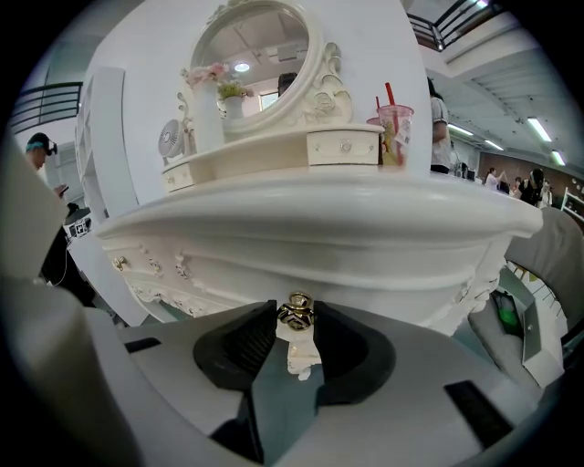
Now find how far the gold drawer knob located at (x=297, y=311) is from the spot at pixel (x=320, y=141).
33.5 centimeters

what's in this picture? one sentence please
a gripper is closing in on a gold knob on the front of an ornate white vanity table with a mirror.

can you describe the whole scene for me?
it's a bright indoor space with white walls, seen through a wide fisheye lens, with a white carved dressing table in the middle. flowers, a small fan and a drink are on top of it, around an oval mirror. a few people are in the background, and there are railings up above on both sides.

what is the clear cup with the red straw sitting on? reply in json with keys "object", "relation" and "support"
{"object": "clear cup with red straw", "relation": "on", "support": "white vanity table"}

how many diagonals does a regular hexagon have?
a hexagon has nine diagonals.

